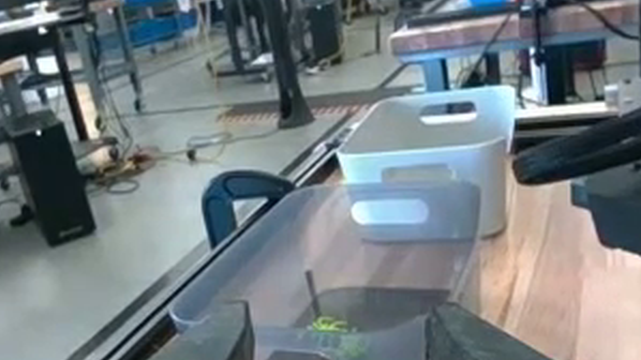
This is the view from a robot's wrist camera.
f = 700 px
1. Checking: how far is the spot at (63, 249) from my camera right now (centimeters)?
327.2 centimeters
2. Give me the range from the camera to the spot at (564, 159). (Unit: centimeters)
31.7 centimeters
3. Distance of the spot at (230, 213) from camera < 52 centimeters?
No
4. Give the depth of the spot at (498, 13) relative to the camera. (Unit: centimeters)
179.1 centimeters
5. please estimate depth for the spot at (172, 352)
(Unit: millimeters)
82 millimeters
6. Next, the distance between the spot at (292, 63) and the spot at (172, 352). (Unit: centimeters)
463.8 centimeters
